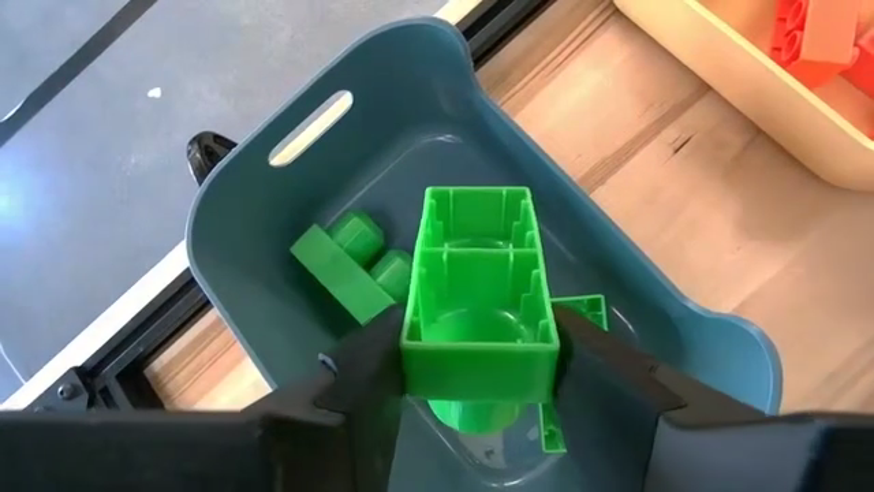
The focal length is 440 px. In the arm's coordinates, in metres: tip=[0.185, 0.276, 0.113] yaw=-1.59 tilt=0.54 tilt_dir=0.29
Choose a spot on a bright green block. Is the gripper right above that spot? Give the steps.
Bright green block: at (478, 308)
Going straight down, the gripper lands at: (481, 327)
Gap right in the image ≈ 0.000 m
Gap up in the image ≈ 0.004 m
Image right, in the arm's axes = (cos(yaw), sin(yaw)) = (cos(-1.59), sin(-1.59)) = (-0.019, -1.000)
Image up, in the arm's axes = (-sin(yaw), cos(yaw)) = (1.000, -0.019)
Move = gap right × image right + gap up × image up = 0.000 × (-0.019, -1.000) + 0.004 × (1.000, -0.019) = (0.004, 0.000) m
Goal = tip + move = (0.185, 0.276) + (0.004, 0.000) = (0.189, 0.276) m
Distance to move = √(0.004² + 0.000²) = 0.004 m
Lined up (within 0.02 m)? 0.004 < 0.02, so yes
